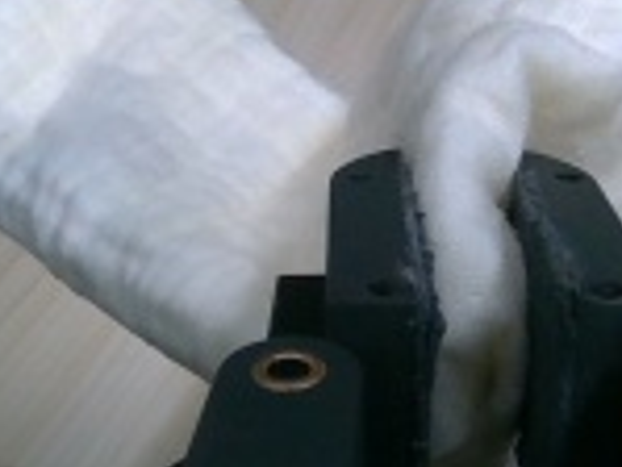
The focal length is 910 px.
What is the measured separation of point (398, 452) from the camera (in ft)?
0.27

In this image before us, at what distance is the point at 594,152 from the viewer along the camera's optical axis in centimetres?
10.8

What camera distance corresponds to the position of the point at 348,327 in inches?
3.06

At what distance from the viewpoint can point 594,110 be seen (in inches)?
4.18

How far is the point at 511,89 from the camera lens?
0.11 m

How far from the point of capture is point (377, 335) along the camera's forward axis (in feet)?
0.26

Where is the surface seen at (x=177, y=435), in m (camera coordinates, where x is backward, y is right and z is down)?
(-0.318, -0.045, 0.069)

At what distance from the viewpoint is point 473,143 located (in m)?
0.10

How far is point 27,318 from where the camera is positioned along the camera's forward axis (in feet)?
1.13

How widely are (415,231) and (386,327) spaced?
1.7cm

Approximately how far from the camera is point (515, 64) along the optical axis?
0.11 metres

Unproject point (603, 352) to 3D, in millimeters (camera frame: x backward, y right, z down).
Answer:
(-75, 25, 10)

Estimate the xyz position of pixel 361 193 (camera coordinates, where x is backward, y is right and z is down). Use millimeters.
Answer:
(-97, 6, -4)

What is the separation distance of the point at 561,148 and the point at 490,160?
13 mm
